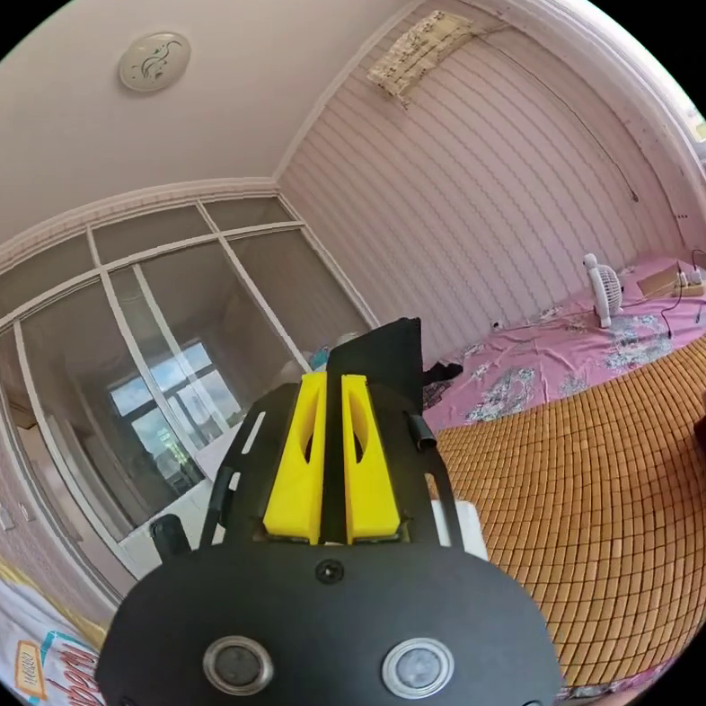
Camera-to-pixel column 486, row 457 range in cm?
75 centimeters
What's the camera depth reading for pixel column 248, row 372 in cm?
162 centimeters
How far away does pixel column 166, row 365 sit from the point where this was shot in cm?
128 centimeters
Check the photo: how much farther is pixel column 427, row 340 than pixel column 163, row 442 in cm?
108 centimeters
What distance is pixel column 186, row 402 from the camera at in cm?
129 centimeters
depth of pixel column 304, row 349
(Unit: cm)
197 centimeters
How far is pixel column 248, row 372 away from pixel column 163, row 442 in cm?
72 centimeters
